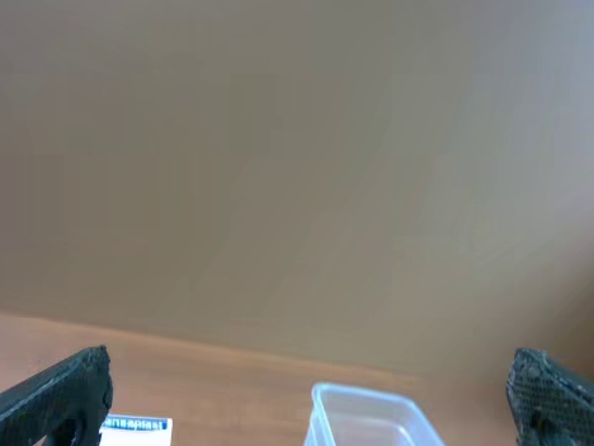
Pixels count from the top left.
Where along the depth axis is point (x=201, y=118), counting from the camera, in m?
about 0.561 meters

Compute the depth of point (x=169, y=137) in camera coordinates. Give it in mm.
about 563 millimeters

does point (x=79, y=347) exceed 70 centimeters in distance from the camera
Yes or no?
no

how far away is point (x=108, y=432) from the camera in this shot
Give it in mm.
about 384 millimeters

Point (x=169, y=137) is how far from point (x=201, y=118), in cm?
about 5.0 centimeters

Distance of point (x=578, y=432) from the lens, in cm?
about 7.0 centimeters

